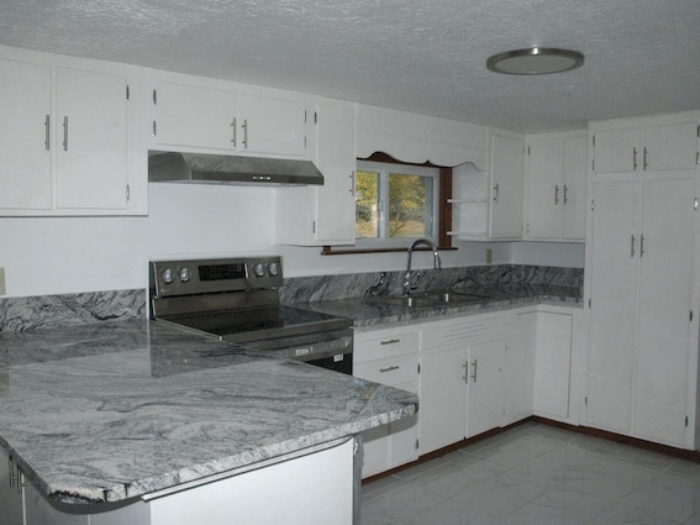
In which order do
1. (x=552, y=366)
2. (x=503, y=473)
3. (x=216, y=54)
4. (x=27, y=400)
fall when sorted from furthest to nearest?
1. (x=552, y=366)
2. (x=503, y=473)
3. (x=216, y=54)
4. (x=27, y=400)

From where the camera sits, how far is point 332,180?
3526 mm

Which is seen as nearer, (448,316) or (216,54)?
(216,54)

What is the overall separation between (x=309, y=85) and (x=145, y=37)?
994mm

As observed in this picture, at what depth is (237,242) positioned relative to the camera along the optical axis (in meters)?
3.49

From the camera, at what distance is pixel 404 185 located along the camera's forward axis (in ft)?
14.6

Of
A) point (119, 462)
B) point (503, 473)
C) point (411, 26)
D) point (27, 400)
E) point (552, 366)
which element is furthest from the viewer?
point (552, 366)

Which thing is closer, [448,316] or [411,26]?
[411,26]

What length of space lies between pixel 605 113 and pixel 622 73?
1086 millimetres

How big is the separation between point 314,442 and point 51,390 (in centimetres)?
87

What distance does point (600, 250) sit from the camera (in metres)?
4.14

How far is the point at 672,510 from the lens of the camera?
3.17m

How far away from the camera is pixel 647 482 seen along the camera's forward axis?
11.5 feet

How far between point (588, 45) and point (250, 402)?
1.79m

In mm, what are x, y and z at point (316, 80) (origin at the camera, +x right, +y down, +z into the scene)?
(-161, -876, 3035)

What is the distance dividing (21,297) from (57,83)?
939 millimetres

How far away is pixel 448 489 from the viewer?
3378 mm

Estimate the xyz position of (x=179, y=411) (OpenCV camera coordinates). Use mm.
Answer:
(-447, 392, 1646)

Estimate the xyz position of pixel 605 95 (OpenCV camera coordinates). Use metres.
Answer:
(1.34, -0.87, 3.32)

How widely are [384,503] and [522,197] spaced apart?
8.46 ft

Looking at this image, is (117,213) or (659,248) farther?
(659,248)

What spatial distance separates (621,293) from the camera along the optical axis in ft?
13.3

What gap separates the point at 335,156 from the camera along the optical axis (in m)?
3.52
